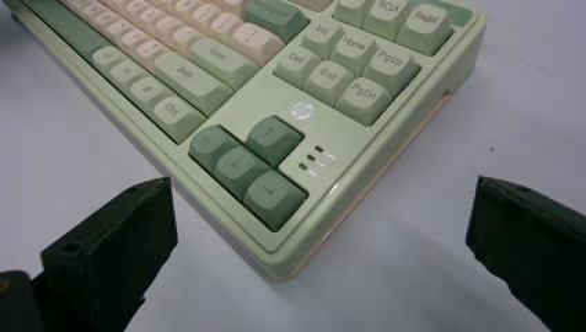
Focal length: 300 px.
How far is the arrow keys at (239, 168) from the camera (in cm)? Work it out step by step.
Real size ≈ 1.6 cm
Opposite edges: (225, 184), (252, 155)
Size in pixels = √((252 − 225)² + (184 − 155)²) = 40 px
Distance from the camera = focal length × real size ÷ size in pixels = 300 × 1.6 ÷ 40 = 12.0 cm
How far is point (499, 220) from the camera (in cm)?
7.4
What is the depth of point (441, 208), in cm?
12.6
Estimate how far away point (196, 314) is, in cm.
12.0
